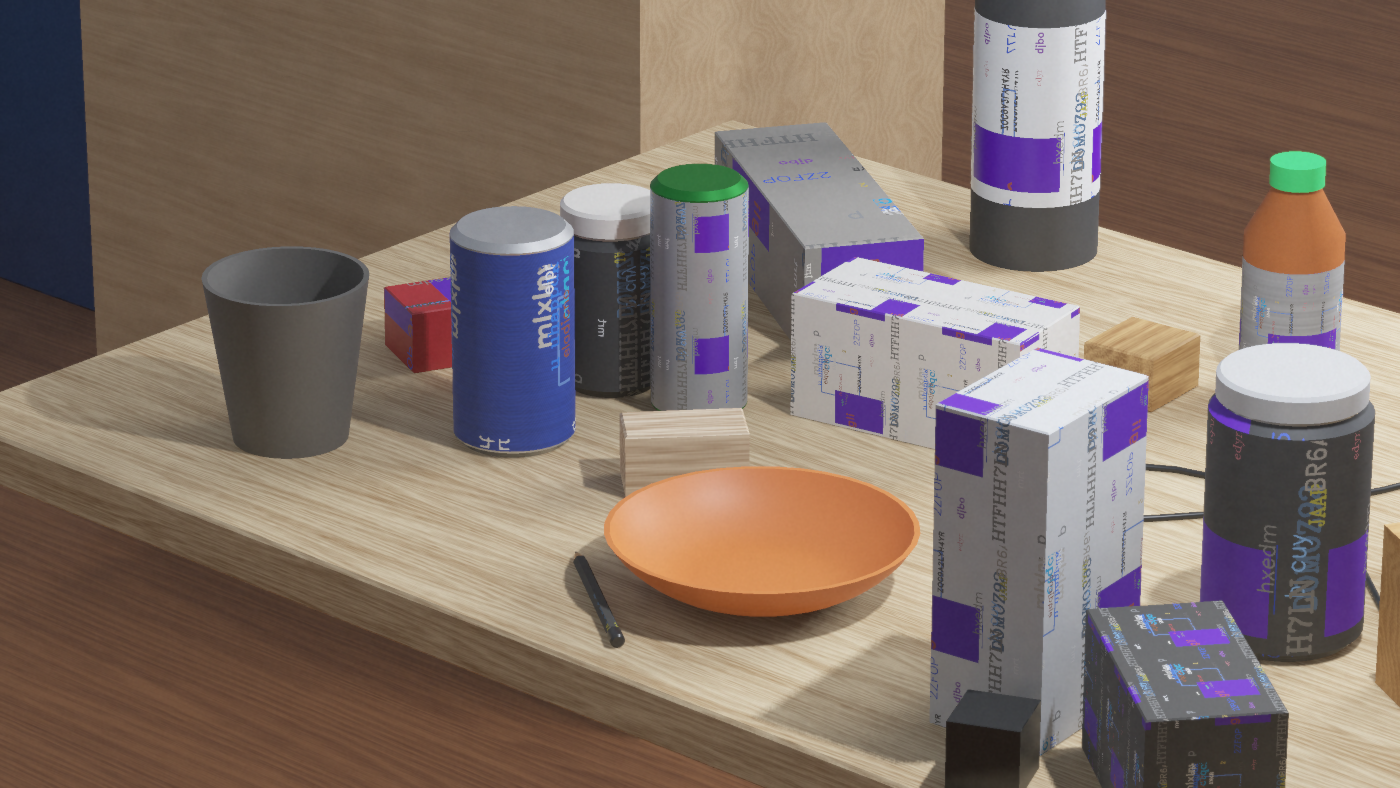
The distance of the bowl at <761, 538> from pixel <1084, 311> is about 0.38 meters.
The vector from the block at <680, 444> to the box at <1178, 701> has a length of 0.46 meters.
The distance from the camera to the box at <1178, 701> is 2.25 meters.
